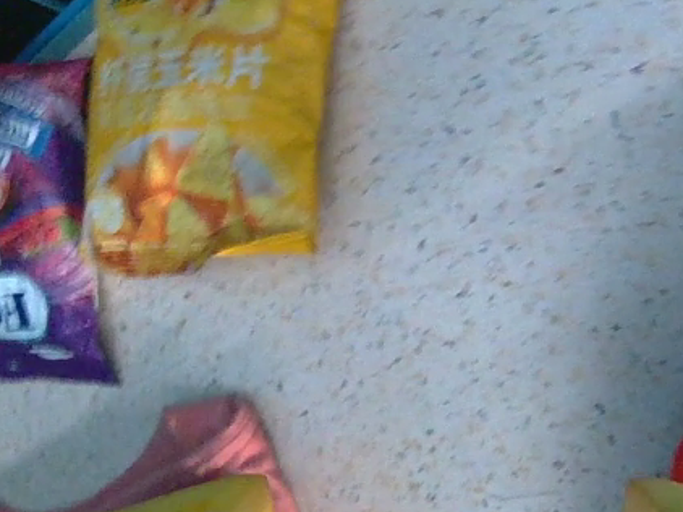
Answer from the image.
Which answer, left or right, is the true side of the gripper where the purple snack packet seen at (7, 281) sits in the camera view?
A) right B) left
B
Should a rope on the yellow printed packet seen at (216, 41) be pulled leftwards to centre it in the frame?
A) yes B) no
B
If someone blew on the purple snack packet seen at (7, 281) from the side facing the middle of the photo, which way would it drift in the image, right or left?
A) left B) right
A
